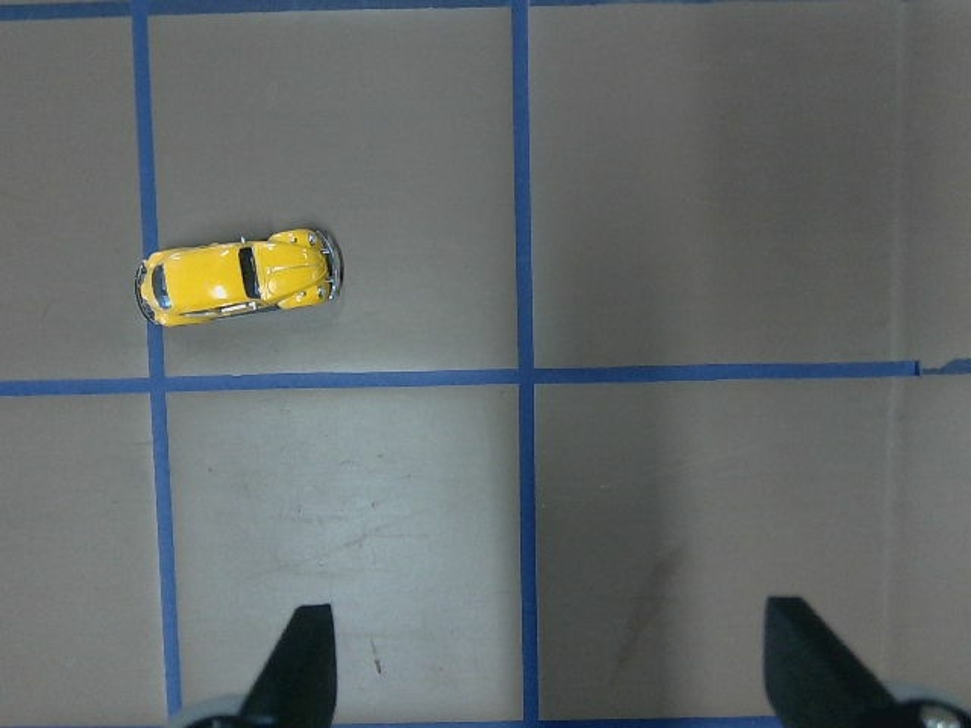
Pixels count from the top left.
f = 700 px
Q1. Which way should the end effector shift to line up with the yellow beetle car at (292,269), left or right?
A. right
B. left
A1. B

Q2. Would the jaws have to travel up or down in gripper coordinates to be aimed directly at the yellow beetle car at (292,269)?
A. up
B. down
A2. A

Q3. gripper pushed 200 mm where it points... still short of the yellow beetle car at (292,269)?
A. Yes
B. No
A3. A

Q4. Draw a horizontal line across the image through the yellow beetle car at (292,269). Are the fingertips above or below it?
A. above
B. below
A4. B

